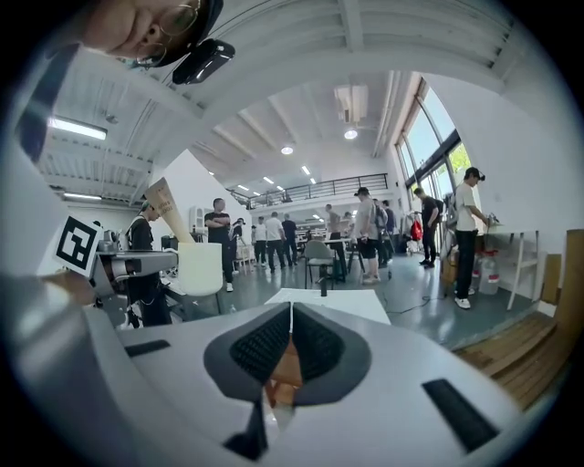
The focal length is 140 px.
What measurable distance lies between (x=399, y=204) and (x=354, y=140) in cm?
410.2

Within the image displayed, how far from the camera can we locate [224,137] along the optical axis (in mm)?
5466

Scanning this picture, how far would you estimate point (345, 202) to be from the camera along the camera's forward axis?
6.45 m

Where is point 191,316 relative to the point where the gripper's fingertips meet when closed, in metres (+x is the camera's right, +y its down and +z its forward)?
(-0.843, 0.639, 0.772)

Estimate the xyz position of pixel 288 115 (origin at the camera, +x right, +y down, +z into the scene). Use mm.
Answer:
(-203, -5458, 5178)

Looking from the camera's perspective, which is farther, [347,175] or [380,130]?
[347,175]

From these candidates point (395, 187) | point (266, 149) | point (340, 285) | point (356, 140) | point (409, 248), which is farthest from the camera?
point (266, 149)

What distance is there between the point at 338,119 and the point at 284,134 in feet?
9.67

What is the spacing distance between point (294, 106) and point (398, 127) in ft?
14.27

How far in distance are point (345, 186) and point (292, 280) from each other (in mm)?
5862

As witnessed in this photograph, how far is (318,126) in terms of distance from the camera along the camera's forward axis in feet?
18.50

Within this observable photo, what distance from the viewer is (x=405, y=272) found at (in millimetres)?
2384

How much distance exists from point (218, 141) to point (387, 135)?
317.13 inches

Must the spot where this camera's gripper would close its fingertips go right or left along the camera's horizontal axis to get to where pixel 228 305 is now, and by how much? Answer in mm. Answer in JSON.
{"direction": "left", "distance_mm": 909}

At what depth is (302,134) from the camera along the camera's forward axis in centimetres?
645.8

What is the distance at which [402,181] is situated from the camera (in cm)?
461.6

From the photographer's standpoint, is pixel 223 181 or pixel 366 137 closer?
pixel 366 137

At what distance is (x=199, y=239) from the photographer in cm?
235.5

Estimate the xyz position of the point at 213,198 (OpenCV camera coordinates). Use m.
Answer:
(-2.574, -1.117, 3.960)

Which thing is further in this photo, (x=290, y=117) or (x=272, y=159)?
(x=272, y=159)

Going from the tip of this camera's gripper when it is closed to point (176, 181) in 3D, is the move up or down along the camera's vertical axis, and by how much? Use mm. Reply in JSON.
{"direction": "up", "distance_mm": 1371}

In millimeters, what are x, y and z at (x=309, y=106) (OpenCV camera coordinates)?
(720, -5513, 4651)

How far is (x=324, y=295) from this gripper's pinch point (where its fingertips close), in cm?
79.2

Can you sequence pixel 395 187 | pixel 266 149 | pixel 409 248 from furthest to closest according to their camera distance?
pixel 266 149 → pixel 395 187 → pixel 409 248

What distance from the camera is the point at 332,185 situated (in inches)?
272.70

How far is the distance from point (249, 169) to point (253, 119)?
133.89 inches

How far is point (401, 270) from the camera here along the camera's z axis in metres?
2.55
